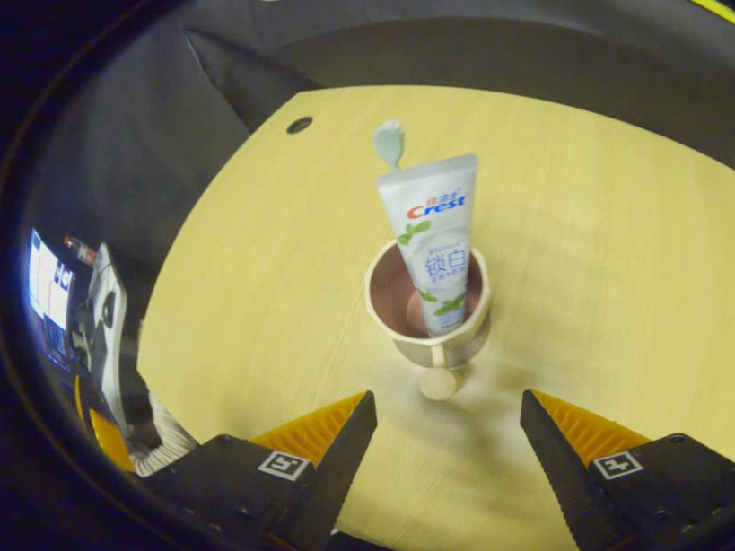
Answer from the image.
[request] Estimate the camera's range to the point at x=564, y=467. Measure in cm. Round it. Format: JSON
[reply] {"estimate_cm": 6}
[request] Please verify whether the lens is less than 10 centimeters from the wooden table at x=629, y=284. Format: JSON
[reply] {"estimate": false}
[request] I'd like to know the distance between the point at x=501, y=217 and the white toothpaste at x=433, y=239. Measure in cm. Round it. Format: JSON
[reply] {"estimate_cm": 18}
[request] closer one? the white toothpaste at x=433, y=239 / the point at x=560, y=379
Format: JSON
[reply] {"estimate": "white toothpaste at x=433, y=239"}
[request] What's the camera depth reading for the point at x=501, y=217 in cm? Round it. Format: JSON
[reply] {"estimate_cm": 29}
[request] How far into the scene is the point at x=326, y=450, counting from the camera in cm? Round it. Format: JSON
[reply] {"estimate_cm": 9}
